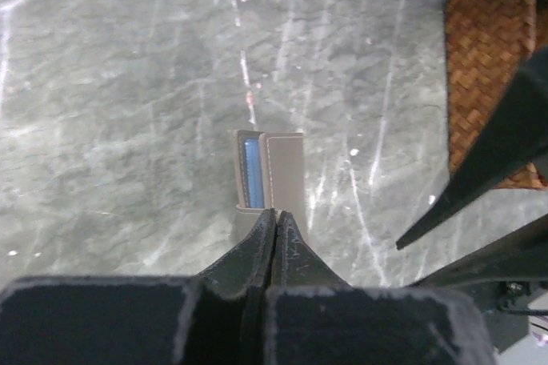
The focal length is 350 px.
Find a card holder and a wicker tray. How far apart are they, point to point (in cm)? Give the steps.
Card holder: at (268, 151), depth ~ 23.4 cm
Wicker tray: at (496, 22), depth ~ 29.0 cm
Gap in the image plane ~ 22.0 cm
Depth gap = 29.0 - 23.4 = 5.6 cm
Straight-line distance = sqrt(gap in the image plane**2 + depth gap**2) = sqrt(22.0**2 + 5.6**2) = 22.7 cm
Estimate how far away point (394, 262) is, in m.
0.315
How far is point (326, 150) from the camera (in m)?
0.275
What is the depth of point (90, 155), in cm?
19.7
